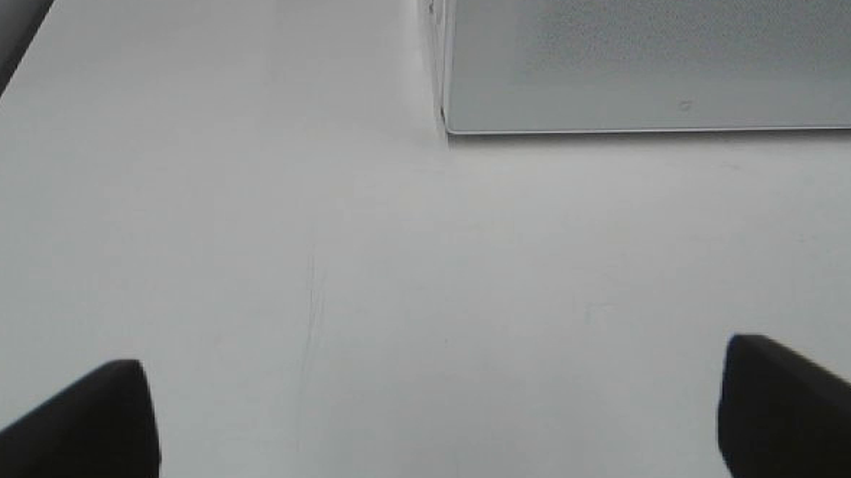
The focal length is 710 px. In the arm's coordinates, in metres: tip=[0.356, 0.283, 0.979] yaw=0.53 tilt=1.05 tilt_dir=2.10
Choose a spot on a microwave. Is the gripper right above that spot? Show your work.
Microwave: pixel (584, 20)
Spot straight below the gripper: below the image
Error right in the image: about 0.096 m
Error up in the image: about 0.344 m
Image right, in the arm's axes = (cos(yaw), sin(yaw)) = (cos(0.53), sin(0.53)) = (0.863, 0.506)
Image up, in the arm's axes = (-sin(yaw), cos(yaw)) = (-0.506, 0.863)
Move = error right * image right + error up * image up = 0.096 * (0.863, 0.506) + 0.344 * (-0.506, 0.863) = (-0.091, 0.345) m
Goal = tip + move = (0.356, 0.283) + (-0.091, 0.345) = (0.265, 0.628) m
Distance to move = sqrt((-0.091)^2 + 0.345^2) = 0.357 m
Lined up (within 0.02 m)? 0.357 >= 0.02, so no
